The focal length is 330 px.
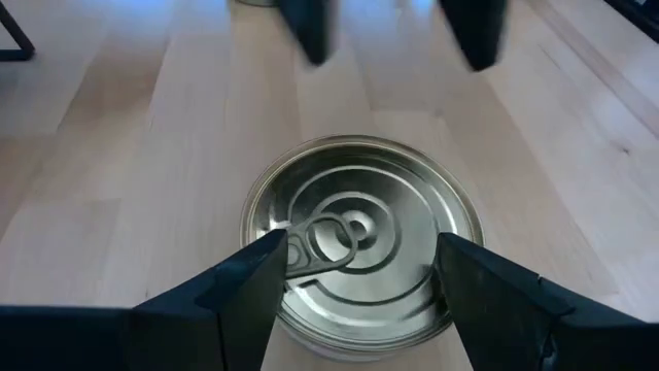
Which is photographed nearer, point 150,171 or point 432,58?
point 150,171

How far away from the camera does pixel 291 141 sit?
0.626ft

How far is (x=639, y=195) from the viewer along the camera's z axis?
18.4 centimetres

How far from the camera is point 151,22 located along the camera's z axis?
9.95 inches

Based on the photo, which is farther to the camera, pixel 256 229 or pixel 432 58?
pixel 432 58

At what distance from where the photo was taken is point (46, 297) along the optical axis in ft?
0.436

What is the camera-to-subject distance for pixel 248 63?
0.757ft

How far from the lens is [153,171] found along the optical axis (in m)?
0.172

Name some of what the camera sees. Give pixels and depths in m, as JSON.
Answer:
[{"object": "pull-tab lid", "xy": [372, 206], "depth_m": 0.124}]

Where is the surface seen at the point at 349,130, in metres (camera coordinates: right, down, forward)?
(0.010, -0.035, 0.199)

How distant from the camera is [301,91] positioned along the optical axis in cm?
21.7

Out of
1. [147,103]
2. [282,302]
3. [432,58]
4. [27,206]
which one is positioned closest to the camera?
[282,302]

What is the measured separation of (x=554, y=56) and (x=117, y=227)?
32.0 cm

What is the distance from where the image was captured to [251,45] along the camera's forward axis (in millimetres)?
242

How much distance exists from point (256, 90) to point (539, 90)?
19.7cm

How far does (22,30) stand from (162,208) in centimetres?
19.8

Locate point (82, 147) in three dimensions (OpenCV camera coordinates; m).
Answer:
(-0.134, -0.023, 0.178)

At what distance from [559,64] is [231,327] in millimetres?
301
